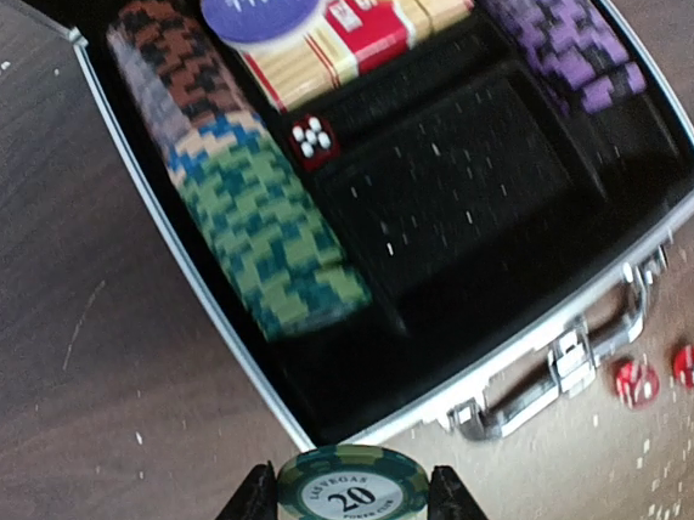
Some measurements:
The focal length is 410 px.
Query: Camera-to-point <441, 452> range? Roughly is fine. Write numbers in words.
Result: sixteen centimetres
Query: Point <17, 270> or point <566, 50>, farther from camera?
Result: point <17, 270>
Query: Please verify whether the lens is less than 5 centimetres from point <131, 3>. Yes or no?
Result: no
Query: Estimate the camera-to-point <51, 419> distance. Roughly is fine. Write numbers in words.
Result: seventeen centimetres
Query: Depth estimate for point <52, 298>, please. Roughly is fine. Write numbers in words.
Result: seventeen centimetres
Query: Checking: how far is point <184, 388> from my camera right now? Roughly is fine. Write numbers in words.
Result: seventeen centimetres
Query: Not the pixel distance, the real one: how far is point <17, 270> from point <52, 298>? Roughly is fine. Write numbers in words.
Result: three centimetres
